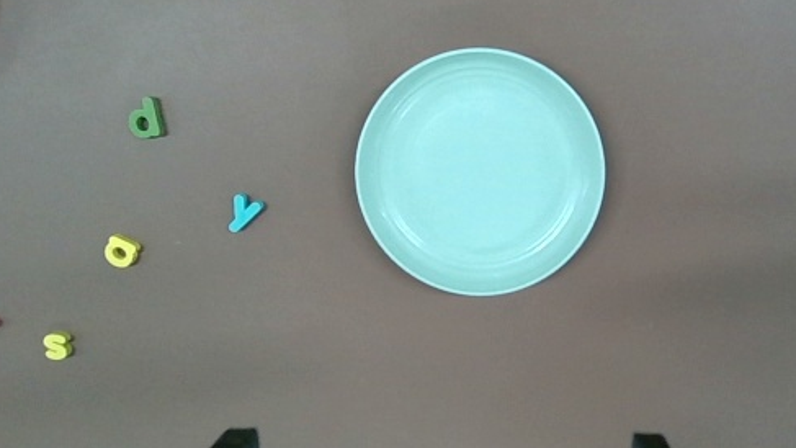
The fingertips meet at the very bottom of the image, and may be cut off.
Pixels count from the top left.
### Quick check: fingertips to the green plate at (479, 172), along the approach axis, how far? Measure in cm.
Around 36.9 centimetres

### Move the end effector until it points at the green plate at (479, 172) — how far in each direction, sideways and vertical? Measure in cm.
0.3 centimetres to the right; 5.4 centimetres up

